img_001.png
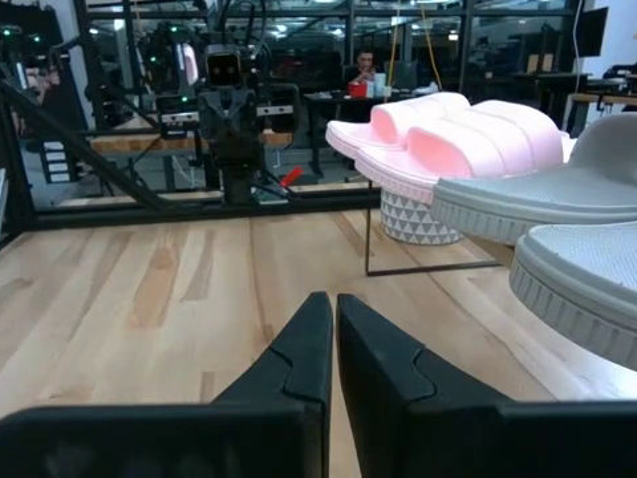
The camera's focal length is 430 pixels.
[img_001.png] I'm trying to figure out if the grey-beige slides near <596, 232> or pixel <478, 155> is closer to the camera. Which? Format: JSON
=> {"value": "grey-beige slides near <596, 232>"}
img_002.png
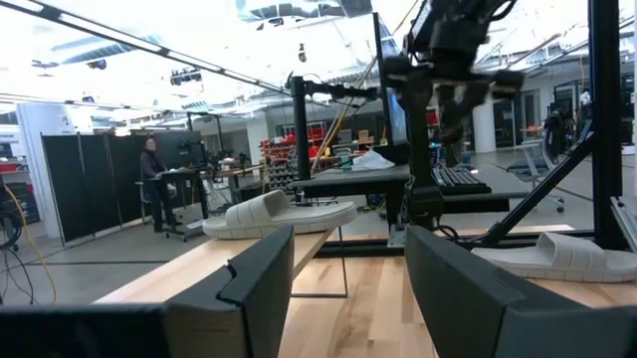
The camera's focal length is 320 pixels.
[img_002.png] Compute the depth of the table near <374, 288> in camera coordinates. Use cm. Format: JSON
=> {"value_cm": 71}
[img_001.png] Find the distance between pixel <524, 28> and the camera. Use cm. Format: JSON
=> {"value_cm": 427}
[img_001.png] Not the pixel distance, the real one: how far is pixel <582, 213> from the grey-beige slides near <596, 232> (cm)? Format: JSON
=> {"value_cm": 4}
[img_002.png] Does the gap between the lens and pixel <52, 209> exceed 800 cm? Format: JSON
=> {"value": false}
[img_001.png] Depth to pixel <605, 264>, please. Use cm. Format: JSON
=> {"value_cm": 15}
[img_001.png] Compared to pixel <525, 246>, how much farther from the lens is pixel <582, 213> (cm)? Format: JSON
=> {"value_cm": 5}
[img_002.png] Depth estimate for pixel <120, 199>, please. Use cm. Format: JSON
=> {"value_cm": 479}
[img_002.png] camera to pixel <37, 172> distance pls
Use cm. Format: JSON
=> {"value_cm": 426}
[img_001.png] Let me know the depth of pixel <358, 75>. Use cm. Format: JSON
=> {"value_cm": 437}
